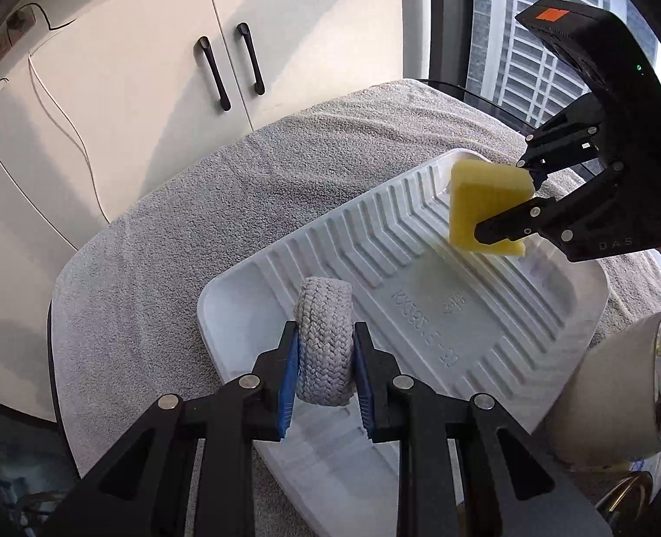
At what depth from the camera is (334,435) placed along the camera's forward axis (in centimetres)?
13.9

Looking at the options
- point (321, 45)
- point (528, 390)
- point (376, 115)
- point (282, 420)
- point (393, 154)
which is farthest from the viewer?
point (321, 45)

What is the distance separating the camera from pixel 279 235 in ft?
0.731

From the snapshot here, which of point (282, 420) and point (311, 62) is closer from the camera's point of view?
point (282, 420)

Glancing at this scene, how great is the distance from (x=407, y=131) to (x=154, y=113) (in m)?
0.348

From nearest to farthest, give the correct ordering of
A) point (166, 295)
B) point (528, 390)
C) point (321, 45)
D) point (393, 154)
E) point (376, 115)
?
point (528, 390), point (166, 295), point (393, 154), point (376, 115), point (321, 45)

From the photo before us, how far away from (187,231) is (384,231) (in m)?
0.188

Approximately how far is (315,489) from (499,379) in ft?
0.433

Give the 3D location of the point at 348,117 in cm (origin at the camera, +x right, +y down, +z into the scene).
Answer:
(2.4, -19.5, 30.9)

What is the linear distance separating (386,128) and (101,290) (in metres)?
0.379

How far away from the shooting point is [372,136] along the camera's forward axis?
0.290 metres

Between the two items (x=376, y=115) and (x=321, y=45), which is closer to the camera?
(x=376, y=115)

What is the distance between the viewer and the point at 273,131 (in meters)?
0.317

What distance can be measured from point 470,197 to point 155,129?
40.5 cm

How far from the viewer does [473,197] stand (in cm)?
14.2

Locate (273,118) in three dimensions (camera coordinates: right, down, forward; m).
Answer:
(-0.098, -0.262, 0.411)

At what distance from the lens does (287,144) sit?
297mm

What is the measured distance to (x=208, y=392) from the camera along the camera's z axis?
0.521 feet

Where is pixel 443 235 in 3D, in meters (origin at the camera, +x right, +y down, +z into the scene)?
(0.092, -0.027, 0.205)

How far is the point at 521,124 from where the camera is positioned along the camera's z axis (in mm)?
317

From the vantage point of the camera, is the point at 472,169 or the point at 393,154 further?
the point at 393,154

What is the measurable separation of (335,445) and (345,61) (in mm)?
560

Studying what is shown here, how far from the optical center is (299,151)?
28.6 centimetres
